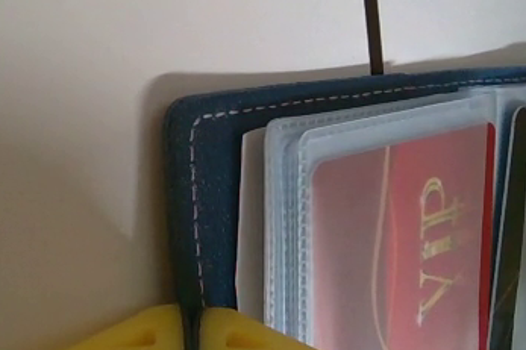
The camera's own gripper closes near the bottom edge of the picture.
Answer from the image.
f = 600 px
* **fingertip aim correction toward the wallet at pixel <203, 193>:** right by 0.2cm and up by 2.3cm
